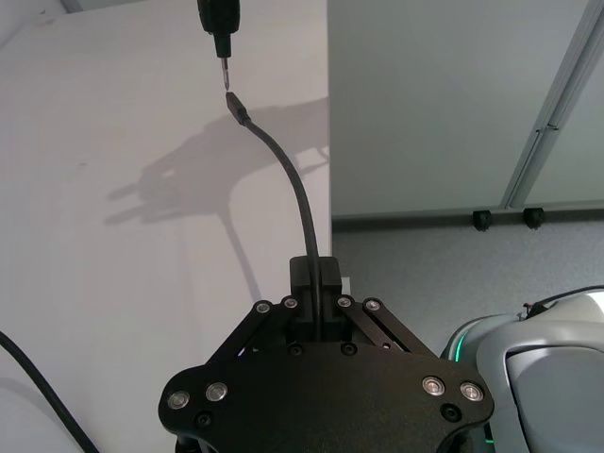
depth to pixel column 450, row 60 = 0.721m.
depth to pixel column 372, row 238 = 1.131m.
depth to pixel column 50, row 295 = 0.260m.
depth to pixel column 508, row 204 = 1.035m.
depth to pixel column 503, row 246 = 1.063m.
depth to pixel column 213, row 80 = 0.425m.
